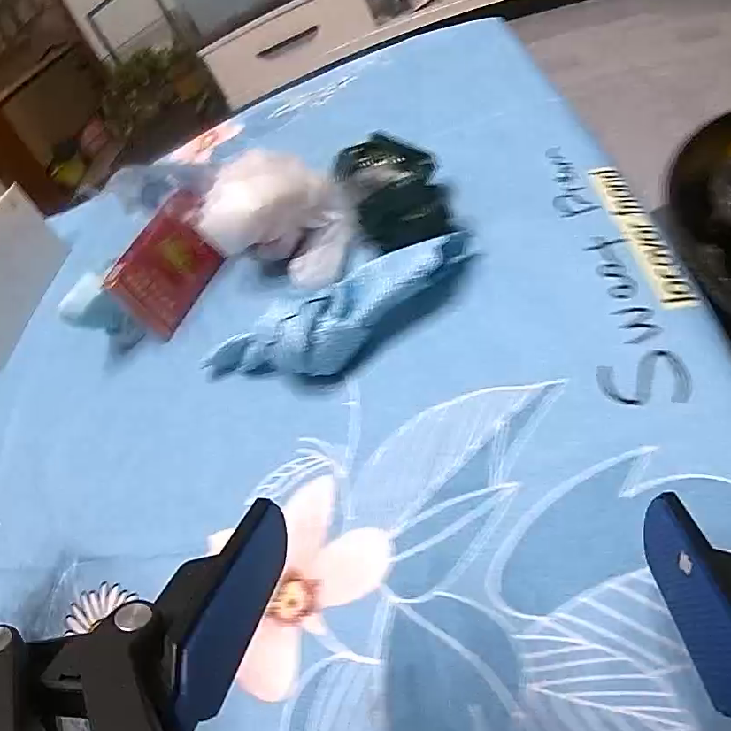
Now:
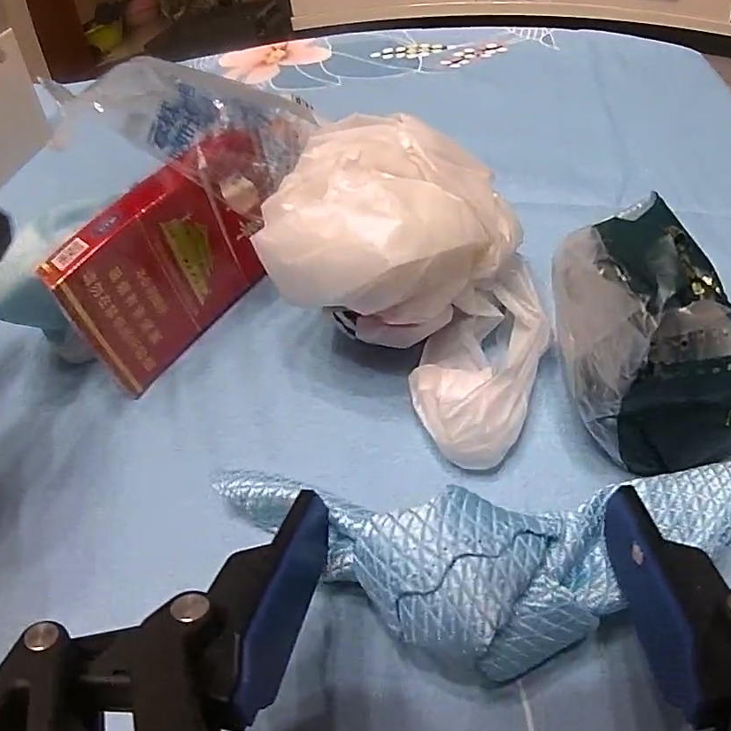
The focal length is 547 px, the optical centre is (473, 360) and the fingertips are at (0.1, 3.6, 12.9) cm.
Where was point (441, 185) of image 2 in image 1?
[271, 174]
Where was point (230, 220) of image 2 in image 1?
[194, 233]
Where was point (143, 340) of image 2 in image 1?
[165, 307]
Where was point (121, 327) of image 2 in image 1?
[151, 302]
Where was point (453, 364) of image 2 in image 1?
[305, 252]
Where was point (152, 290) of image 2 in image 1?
[163, 279]
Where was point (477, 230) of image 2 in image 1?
[292, 186]
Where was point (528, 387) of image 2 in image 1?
[342, 245]
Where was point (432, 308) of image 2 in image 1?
[282, 228]
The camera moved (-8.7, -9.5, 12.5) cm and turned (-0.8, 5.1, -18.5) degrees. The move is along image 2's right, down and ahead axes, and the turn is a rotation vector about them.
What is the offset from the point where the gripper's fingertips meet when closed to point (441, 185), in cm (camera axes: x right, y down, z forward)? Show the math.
Match in image 1: (271, 174)
Lens distortion: too large to triangulate
Estimated depth ~ 14.1 cm
Right of the camera ~ -0.9 cm
Down from the camera ~ -4.7 cm
From the fingertips = (right, down, depth) - fingertips = (-0.9, -4.7, 14.1) - (0.1, 3.6, 12.9) = (-1.0, -8.3, 1.2) cm
Would closing now pinch that exact spot? no
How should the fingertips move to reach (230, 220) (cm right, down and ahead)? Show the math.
Match in image 1: (194, 233)
Lens distortion: too large to triangulate
Estimated depth ~ 17.5 cm
Right of the camera ~ -8.6 cm
Down from the camera ~ -4.9 cm
From the fingertips = (right, down, depth) - fingertips = (-8.6, -4.9, 17.5) - (0.1, 3.6, 12.9) = (-8.7, -8.5, 4.6) cm
Would closing now pinch that exact spot? no
